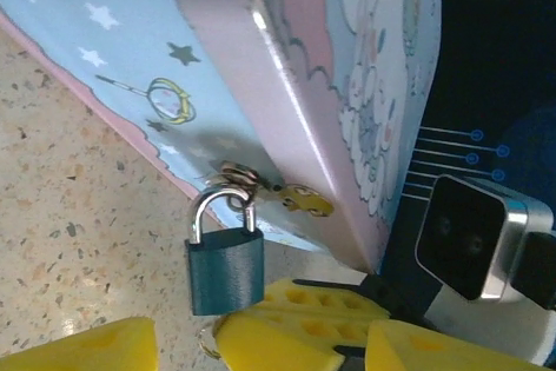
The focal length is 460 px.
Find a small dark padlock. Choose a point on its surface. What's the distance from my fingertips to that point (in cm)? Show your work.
Where the fingertips would meet: at (260, 342), depth ≈ 9.3 cm
Small dark padlock: at (226, 259), depth ≈ 13.7 cm
Forward = object depth - fingertip depth = 13.7 - 9.3 = 4.4 cm
Right of the fingertips ≈ -0.9 cm
Down from the fingertips ≈ -0.9 cm
Total distance = sqrt(forward^2 + right^2 + down^2) = sqrt(4.4^2 + (-0.9)^2 + (-0.9)^2) = 4.6 cm
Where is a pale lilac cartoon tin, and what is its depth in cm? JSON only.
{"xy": [252, 30], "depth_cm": 6.9}
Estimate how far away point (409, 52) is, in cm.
15.8
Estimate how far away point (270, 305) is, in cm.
16.0
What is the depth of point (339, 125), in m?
0.106
